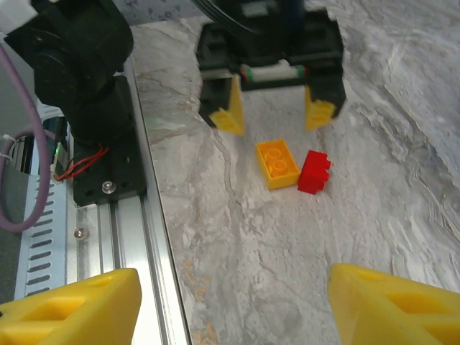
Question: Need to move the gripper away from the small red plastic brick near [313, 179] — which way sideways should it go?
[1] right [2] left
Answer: 2

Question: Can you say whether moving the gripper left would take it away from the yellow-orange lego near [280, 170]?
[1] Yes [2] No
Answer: 1

